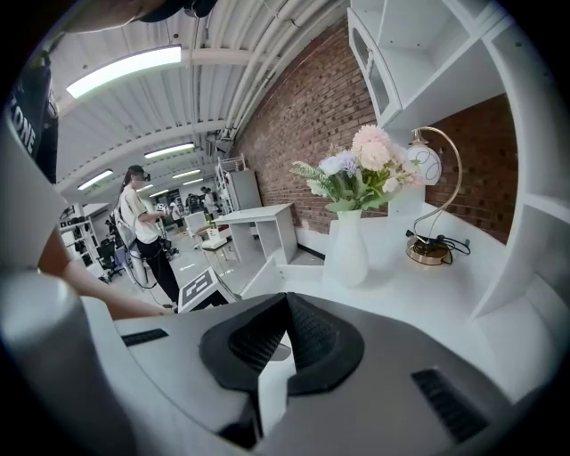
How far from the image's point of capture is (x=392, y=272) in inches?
12.67

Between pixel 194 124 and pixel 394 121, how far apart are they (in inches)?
140.04

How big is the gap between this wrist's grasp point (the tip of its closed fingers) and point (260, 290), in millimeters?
436

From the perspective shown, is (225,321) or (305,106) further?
(305,106)

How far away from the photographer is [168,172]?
3.569 meters

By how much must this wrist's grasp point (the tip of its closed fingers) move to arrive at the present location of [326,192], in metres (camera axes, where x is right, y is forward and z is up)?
(0.093, 0.175, 0.128)

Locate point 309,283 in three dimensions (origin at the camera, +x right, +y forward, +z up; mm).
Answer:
(97, 543, -240)

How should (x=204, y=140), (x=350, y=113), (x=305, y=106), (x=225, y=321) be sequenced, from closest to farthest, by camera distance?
(x=225, y=321) < (x=350, y=113) < (x=305, y=106) < (x=204, y=140)

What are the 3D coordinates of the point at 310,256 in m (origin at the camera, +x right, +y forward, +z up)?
(0.341, 1.888, -0.427)

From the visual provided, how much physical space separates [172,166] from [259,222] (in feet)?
14.645

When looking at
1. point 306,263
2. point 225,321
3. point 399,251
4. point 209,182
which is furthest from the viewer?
point 209,182

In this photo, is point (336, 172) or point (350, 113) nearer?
point (336, 172)

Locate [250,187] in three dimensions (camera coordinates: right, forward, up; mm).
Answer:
(-770, 2769, 854)

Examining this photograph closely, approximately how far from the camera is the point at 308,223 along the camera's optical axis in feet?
6.031

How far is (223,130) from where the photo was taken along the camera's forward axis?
261.8 cm

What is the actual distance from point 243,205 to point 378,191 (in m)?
2.786

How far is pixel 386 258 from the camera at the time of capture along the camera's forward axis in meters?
0.388

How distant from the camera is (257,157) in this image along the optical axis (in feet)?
8.124

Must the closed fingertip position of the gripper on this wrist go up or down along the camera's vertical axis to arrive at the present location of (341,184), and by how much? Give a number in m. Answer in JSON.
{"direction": "up", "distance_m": 0.138}

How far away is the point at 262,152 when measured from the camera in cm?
228.0

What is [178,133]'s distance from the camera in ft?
6.972

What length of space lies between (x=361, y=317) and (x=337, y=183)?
245mm

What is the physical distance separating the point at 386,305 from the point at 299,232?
6.109 ft

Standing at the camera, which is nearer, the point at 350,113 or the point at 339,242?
the point at 339,242

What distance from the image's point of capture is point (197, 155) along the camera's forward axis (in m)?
3.426

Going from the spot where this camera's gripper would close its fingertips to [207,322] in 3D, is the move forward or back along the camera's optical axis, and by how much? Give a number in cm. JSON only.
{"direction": "back", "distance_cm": 4.9}

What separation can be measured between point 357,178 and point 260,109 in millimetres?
2584
